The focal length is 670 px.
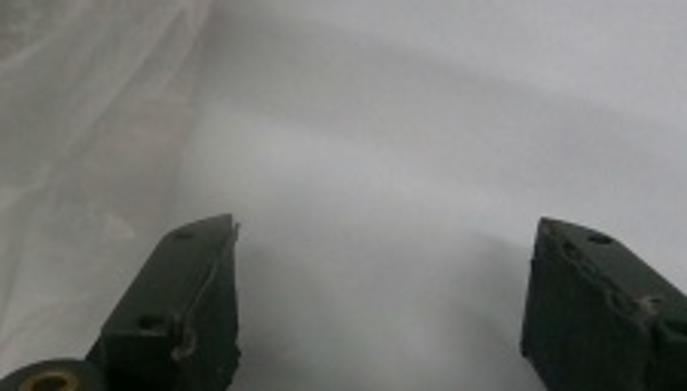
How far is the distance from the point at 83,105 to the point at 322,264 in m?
0.07

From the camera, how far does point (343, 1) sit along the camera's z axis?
168 mm

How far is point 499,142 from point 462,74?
2.0cm

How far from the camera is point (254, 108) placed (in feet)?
0.49

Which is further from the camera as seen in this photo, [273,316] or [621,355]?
[273,316]

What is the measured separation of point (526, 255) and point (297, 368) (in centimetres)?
5.0

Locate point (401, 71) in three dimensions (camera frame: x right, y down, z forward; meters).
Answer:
(0.013, -0.028, 0.156)

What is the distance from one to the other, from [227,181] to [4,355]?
0.05 metres

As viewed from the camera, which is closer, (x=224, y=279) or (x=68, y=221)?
(x=224, y=279)

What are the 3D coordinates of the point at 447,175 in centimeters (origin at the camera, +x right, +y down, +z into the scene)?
(2.1, -0.4, 14.0)

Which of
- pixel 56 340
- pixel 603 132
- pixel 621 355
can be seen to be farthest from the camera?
pixel 603 132

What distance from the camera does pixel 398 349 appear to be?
0.384ft

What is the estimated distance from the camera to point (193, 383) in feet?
0.24

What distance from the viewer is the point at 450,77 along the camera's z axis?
6.11 inches

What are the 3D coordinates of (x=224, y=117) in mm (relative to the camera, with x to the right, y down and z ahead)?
(-26, -17, 147)

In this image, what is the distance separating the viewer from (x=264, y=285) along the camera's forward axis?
0.12 metres

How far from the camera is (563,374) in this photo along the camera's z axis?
8.7 centimetres

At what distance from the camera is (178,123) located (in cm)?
14.4

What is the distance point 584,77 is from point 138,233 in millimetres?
105

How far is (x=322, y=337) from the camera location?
4.62 inches

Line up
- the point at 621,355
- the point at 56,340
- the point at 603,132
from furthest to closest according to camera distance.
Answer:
the point at 603,132 → the point at 56,340 → the point at 621,355
